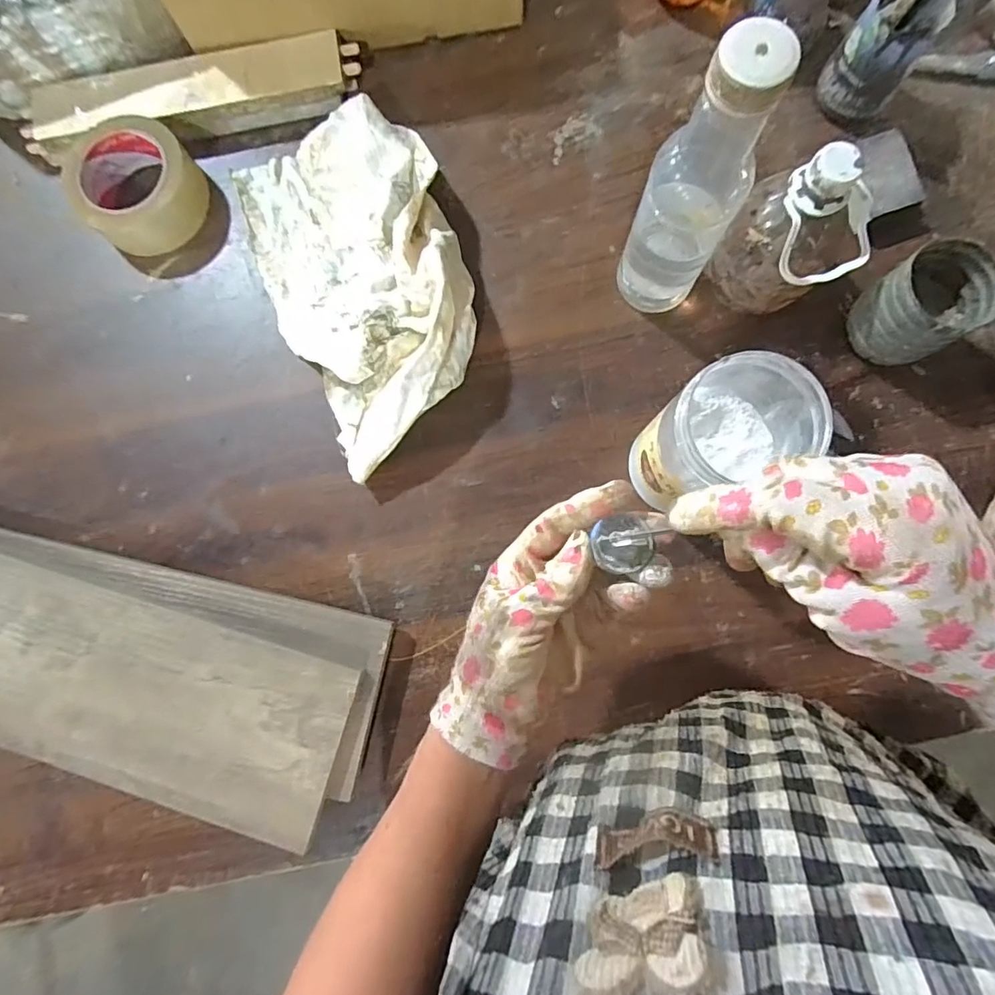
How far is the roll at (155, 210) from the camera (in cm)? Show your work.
Edges: (93, 130), (186, 245)
Actual size ≈ 13.4 cm
Size in the image = √((186 - 93)² + (245 - 130)²) = 148 px
Focal length ≈ 520 px
Depth = focal length · actual size / size in the image = 520 · 13.4 / 148 = 47.1 cm
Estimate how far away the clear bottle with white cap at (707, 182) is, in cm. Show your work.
Edges: (785, 26), (628, 306)
Actual size ≈ 22.1 cm
Size in the image = √((785 - 628)² + (306 - 26)²) = 321 px
Depth = focal length · actual size / size in the image = 520 · 22.1 / 321 = 35.8 cm
